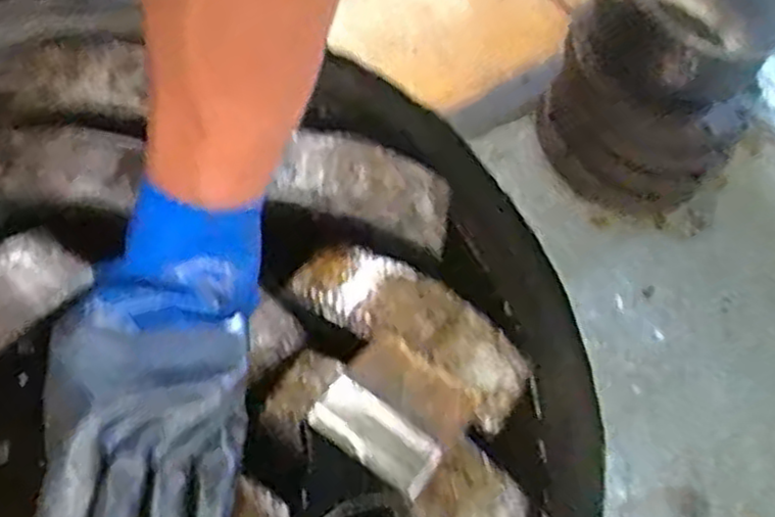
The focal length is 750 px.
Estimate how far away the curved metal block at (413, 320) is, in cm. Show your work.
Endpoints: (315, 253), (521, 397)
Actual span ≈ 15.9 cm
Span in the image = √((521 − 315)² + (397 − 253)²) = 251 px
Distance = focal length × actual span ÷ span in the image = 750 × 15.9 ÷ 251 = 47.5 cm
